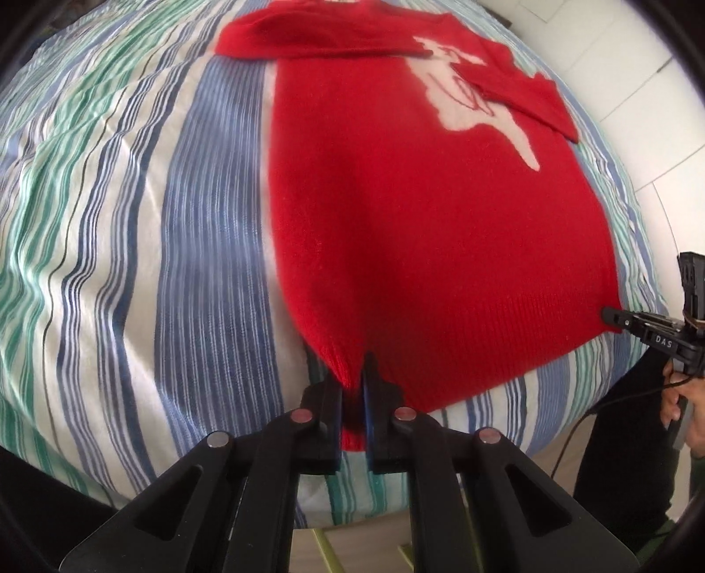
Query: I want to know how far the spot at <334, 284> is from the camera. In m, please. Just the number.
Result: 0.111
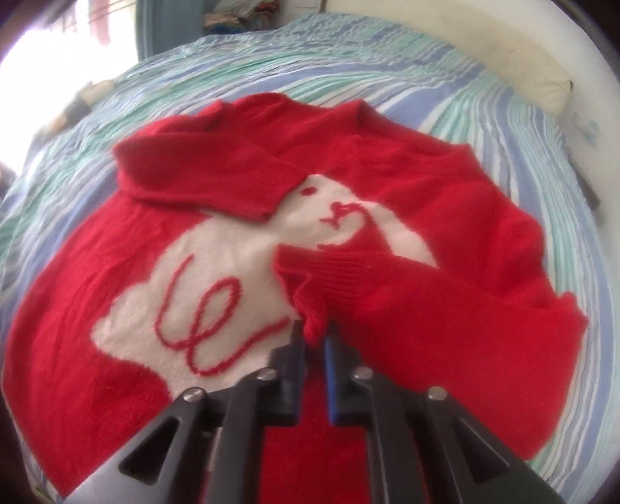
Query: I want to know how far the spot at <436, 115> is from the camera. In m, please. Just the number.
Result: 0.248
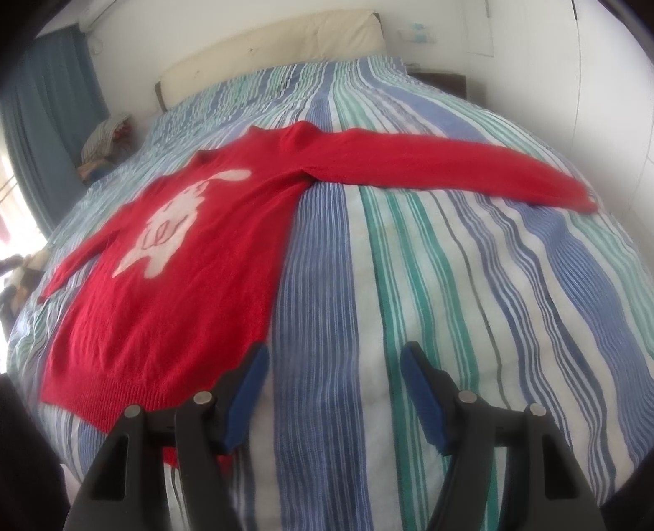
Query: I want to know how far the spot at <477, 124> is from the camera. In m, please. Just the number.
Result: 0.284
